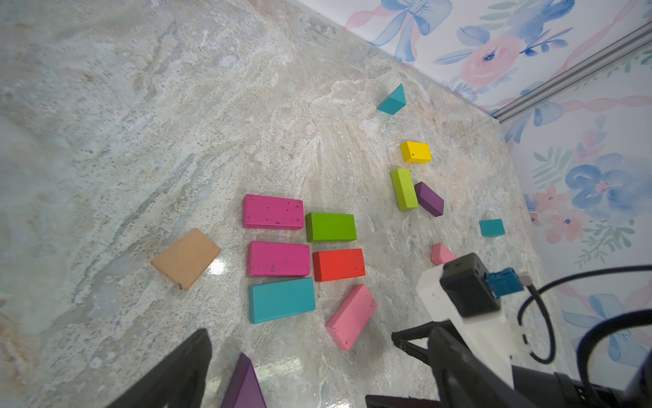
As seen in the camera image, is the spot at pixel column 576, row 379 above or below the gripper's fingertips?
Below.
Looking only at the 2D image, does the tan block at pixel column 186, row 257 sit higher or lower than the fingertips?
Higher.
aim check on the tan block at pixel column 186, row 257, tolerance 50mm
No
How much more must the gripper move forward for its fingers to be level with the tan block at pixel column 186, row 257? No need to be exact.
3in.
